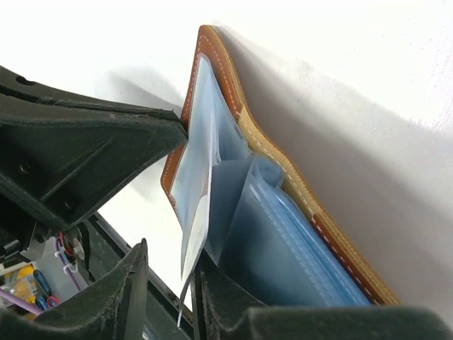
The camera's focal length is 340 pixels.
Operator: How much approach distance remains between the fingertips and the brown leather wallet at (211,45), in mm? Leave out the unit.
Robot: 60
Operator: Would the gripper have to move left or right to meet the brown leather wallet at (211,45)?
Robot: right
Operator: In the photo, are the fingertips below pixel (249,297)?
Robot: no
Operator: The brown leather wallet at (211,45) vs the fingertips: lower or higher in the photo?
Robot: higher
